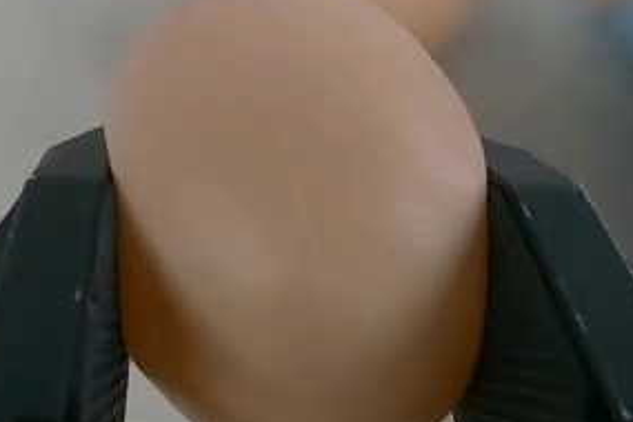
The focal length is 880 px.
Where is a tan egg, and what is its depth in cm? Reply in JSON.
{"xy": [298, 152], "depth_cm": 7.6}
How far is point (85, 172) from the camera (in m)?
0.08
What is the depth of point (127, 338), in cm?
8.1
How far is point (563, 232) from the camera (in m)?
0.07
